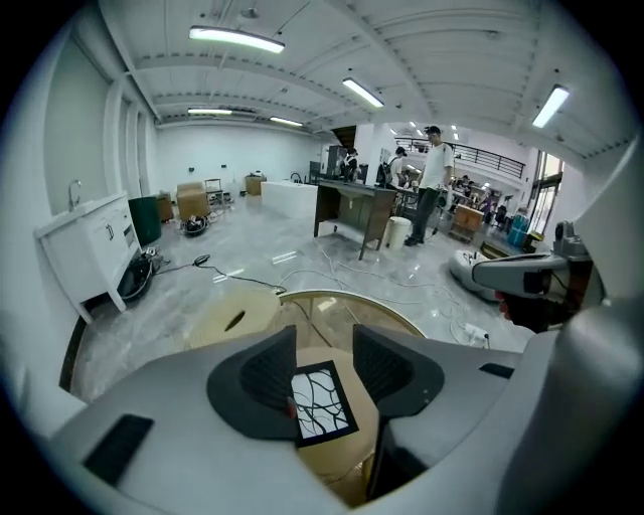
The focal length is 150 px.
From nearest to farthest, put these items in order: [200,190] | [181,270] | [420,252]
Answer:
[181,270] < [420,252] < [200,190]

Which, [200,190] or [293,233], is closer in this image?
[293,233]

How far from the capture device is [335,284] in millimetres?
1252

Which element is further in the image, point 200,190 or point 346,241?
point 200,190

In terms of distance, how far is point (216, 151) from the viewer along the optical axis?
13.249ft

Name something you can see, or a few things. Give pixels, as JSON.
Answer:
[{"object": "desk", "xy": [352, 206]}]

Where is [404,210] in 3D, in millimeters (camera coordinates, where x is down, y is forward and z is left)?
(-1188, 3948, -2302)

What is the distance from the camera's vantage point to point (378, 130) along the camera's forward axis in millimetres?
3808

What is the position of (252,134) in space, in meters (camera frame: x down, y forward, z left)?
(-4.375, 4.483, 2.612)

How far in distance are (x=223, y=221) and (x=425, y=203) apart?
340.0 centimetres

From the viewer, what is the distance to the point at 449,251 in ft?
7.148

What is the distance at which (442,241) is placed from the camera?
102.68 inches

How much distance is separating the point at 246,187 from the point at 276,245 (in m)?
4.831

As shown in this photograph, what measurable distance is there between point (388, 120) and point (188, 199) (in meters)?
5.445

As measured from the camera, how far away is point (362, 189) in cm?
138.3

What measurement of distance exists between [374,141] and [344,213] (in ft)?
12.101

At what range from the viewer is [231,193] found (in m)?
4.876

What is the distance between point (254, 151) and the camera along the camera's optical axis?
484.2 centimetres
